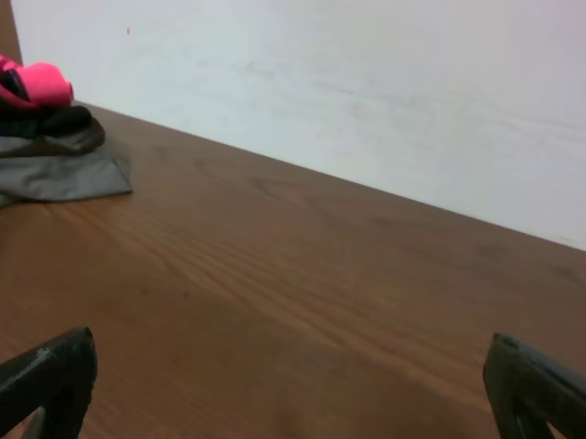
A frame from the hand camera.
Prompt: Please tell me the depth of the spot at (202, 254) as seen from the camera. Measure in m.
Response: Its depth is about 0.429 metres.

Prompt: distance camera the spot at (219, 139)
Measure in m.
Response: 0.744 metres or so.

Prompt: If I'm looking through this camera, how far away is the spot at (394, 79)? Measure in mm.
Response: Its depth is about 563 millimetres.

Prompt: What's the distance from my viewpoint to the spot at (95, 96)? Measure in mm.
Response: The camera is 852 millimetres from the spot at (95, 96).

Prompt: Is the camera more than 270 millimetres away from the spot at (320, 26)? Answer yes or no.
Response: yes

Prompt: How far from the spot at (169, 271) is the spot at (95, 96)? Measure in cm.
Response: Roughly 63.3 centimetres.

